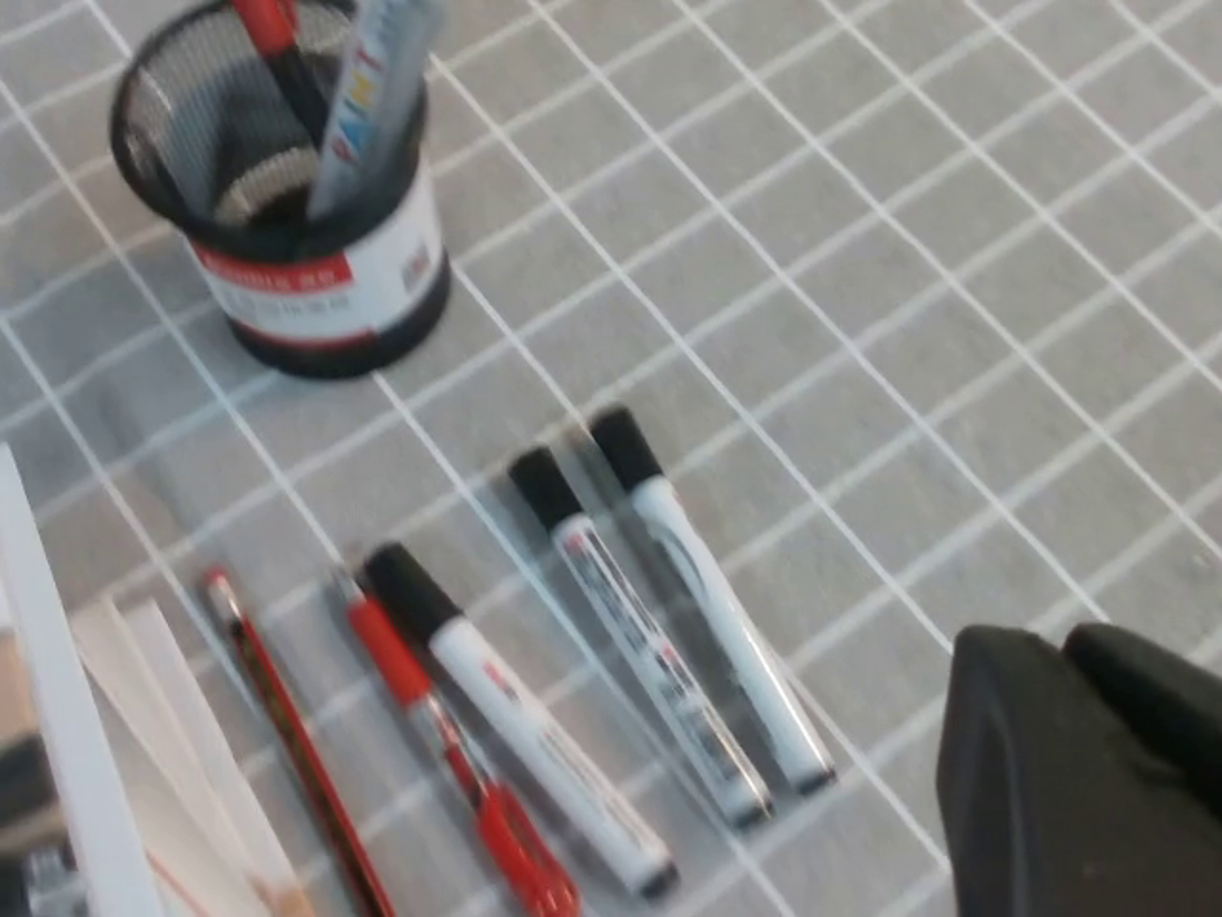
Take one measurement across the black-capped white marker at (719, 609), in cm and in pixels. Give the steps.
Actual size ≈ 14.2 cm
Opposite edges: (607, 411), (820, 785)
Apparent size = √((820 − 607)² + (785 − 411)²) = 430 px
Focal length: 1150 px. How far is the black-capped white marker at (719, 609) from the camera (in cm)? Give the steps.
Depth = focal length × actual size ÷ apparent size = 1150 × 14.2 ÷ 430 = 38.0 cm
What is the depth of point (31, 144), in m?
0.461
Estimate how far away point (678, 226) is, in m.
0.445
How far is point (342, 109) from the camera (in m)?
0.329
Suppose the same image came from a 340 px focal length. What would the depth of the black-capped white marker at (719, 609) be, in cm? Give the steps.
Depth = focal length × actual size ÷ apparent size = 340 × 14.2 ÷ 430 = 11.2 cm
